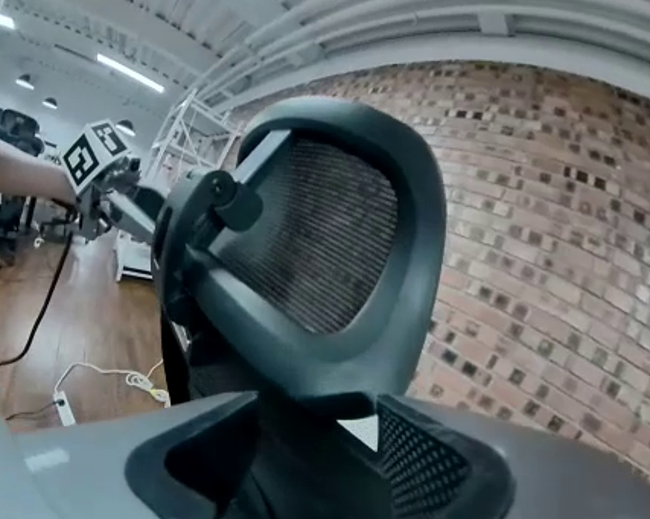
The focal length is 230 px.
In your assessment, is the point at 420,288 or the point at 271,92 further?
the point at 271,92

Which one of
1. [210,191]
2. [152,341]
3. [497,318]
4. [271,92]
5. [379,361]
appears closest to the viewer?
[379,361]

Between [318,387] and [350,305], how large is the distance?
0.054 m

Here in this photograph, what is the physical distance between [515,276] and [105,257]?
341.9cm

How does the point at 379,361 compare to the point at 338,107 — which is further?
the point at 338,107

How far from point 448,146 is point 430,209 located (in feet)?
3.232

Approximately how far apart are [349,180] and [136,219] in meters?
0.280

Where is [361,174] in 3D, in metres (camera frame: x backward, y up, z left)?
(-0.153, 0.058, -0.025)

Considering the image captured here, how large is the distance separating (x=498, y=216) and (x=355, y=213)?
81.5 centimetres

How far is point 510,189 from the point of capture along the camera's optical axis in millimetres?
694

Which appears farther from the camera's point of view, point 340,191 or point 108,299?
point 108,299

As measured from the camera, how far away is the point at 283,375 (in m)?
0.112

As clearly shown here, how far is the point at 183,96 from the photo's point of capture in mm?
3103

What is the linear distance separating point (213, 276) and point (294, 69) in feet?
8.523

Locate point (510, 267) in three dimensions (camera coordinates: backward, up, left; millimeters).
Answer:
(-640, -13, -609)

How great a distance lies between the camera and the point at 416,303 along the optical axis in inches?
5.21

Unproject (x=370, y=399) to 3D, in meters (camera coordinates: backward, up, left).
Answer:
(-0.108, -0.074, -0.025)

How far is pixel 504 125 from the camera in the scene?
0.749m

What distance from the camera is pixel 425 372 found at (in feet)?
2.328

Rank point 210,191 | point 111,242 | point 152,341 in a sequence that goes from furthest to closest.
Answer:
point 111,242, point 152,341, point 210,191

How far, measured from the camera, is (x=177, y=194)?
154 mm

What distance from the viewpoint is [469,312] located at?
68.3cm

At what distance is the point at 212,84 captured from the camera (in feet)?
8.371
